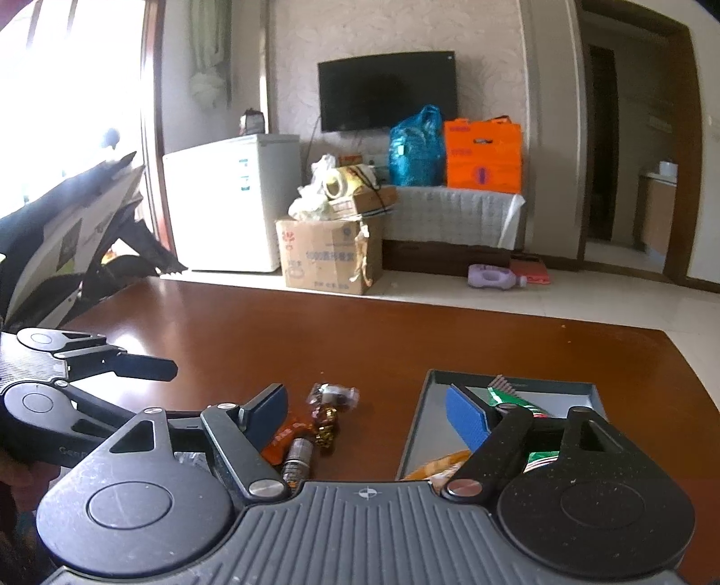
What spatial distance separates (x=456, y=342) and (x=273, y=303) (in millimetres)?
321

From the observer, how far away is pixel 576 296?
5.401 ft

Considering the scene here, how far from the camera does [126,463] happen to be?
0.05 m

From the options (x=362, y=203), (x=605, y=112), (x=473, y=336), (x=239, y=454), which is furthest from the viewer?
(x=605, y=112)

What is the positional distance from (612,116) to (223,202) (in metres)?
3.80

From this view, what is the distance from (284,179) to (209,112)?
1.10 m

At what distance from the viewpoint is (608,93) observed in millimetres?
2324

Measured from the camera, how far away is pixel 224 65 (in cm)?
207.9

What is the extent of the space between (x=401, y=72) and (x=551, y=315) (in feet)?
5.66

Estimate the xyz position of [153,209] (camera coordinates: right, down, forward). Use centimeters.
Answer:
(-167.4, -76.5, 216.3)

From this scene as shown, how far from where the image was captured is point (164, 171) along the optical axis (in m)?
1.96

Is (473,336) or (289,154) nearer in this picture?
(473,336)

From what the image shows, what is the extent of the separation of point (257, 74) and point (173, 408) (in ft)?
8.96

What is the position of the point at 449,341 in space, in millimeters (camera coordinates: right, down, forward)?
(110, 46, 442)

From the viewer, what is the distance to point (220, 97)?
216.7cm

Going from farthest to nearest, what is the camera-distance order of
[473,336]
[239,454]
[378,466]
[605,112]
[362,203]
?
[605,112]
[362,203]
[473,336]
[378,466]
[239,454]

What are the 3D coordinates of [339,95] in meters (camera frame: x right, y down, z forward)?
(-0.188, -1.450, 1.974)

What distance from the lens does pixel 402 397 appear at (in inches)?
13.64

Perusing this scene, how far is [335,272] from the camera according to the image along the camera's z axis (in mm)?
1695

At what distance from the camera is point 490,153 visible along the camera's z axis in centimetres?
154.5

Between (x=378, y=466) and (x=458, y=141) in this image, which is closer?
(x=378, y=466)

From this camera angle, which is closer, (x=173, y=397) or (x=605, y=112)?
(x=173, y=397)

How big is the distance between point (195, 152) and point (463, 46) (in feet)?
6.23
